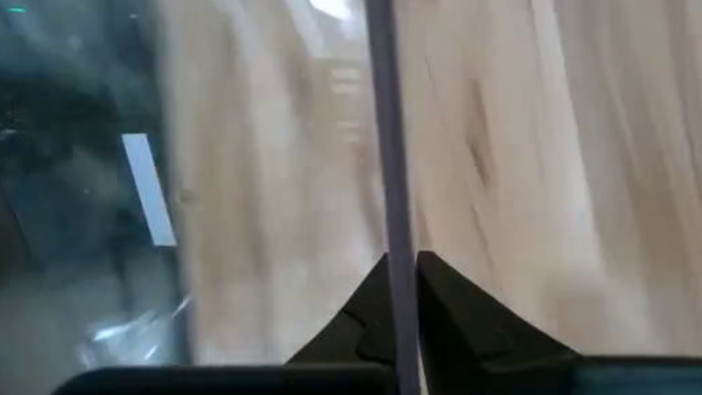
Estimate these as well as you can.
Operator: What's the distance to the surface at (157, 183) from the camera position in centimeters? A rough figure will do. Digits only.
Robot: 40
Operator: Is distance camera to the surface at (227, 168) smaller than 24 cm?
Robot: no
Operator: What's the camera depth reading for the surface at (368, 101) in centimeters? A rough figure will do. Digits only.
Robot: 29
